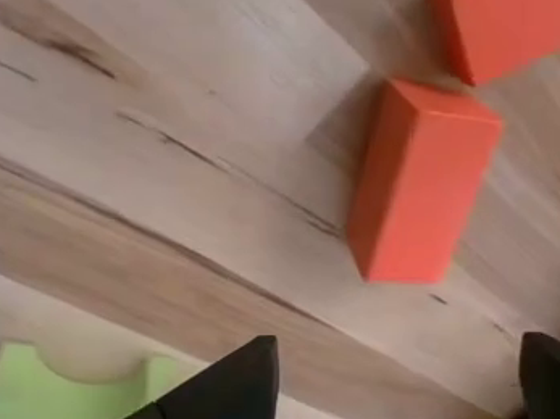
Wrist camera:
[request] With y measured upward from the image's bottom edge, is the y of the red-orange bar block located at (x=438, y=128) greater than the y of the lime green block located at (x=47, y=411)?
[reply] Yes.
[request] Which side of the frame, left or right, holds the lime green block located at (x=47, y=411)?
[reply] Left.
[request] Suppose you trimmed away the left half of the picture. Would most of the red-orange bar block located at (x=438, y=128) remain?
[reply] Yes.
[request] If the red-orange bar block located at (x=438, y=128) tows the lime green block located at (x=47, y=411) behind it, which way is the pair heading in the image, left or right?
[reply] Right.
